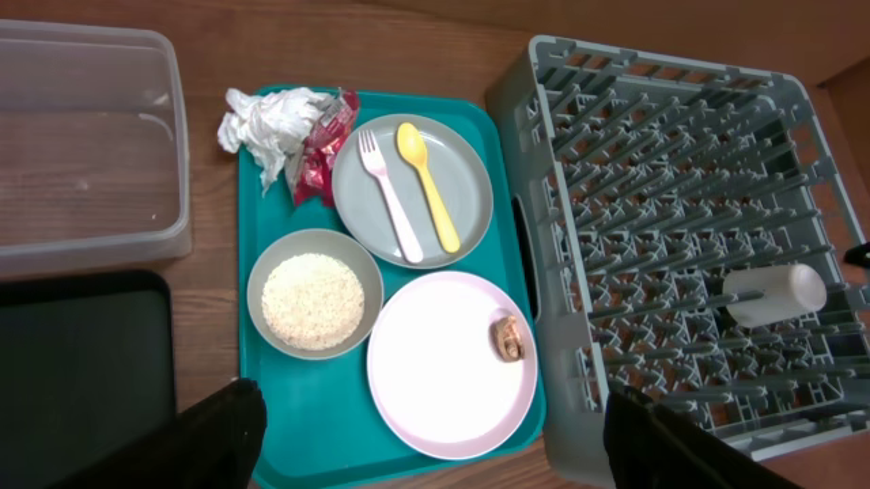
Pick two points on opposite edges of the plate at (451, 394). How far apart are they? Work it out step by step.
Real size ≈ 18.4 cm
Edges: (391, 426), (515, 303)
Size in the image = √((515 - 391)² + (426 - 303)²) = 175 px
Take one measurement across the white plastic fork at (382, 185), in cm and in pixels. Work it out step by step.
Real size ≈ 16.0 cm
Edges: (360, 131), (415, 262)
Size in the image = √((415 - 360)² + (262 - 131)²) = 142 px
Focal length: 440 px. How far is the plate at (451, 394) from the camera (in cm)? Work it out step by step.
Distance = focal length · real size / size in the image = 440 · 18.4 / 175 = 46.3 cm
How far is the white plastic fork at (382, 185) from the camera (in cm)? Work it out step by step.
Distance = focal length · real size / size in the image = 440 · 16.0 / 142 = 49.6 cm
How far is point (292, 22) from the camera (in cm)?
53.2
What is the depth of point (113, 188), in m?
0.41
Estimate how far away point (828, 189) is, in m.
0.63
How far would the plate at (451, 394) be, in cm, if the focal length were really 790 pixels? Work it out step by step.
Distance = focal length · real size / size in the image = 790 · 18.4 / 175 = 83.1 cm
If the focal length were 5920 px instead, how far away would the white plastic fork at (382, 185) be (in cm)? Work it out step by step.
Distance = focal length · real size / size in the image = 5920 · 16.0 / 142 = 667.0 cm
